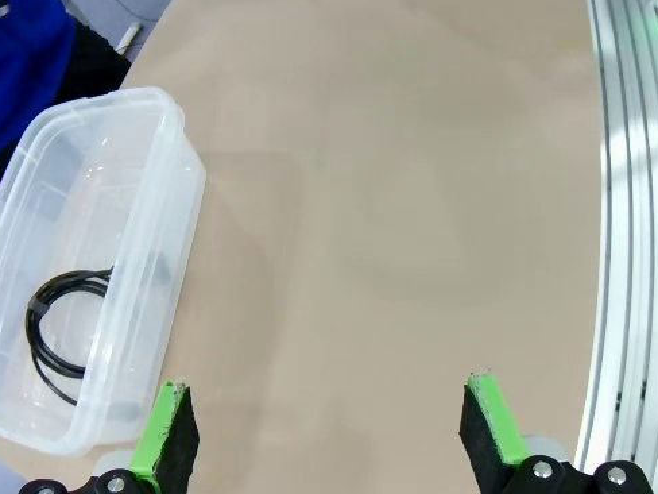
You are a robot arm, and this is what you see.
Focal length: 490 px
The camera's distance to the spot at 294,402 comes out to 393 millimeters.
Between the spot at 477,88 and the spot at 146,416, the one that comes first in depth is the spot at 146,416.
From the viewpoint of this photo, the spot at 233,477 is 380 millimeters away.
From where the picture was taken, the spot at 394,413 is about 371 millimeters away.
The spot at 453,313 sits 391 millimeters from the camera.
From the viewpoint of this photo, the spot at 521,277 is 388 millimeters away.
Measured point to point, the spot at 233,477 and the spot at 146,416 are 99 millimeters apart.
